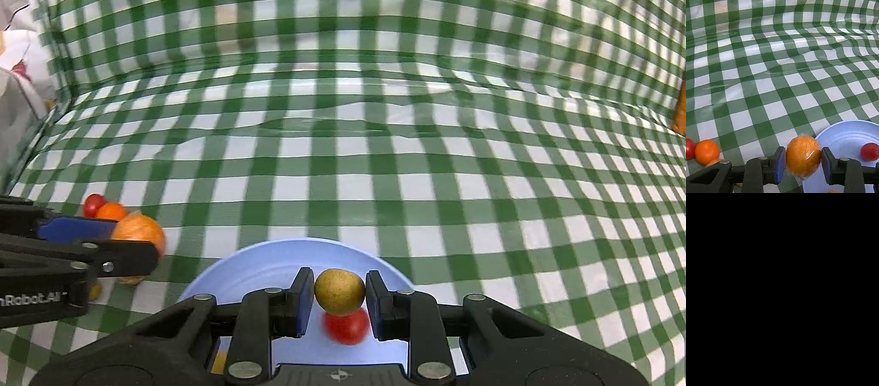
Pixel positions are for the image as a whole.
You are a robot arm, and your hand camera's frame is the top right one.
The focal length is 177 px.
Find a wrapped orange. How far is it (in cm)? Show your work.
Position in the image: (803, 156)
Opposite edges: (802, 179), (804, 134)
Size in the image = sqrt((804 - 802)**2 + (179 - 134)**2) = 45 px
True size ~ 3.9 cm
Distance = focal length * true size / size in the image = 177 * 3.9 / 45 = 15.3 cm
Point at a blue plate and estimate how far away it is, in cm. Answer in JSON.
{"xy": [847, 137], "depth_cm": 28.1}
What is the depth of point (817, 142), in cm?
15.2
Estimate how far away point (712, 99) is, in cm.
28.0
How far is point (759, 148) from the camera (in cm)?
25.3
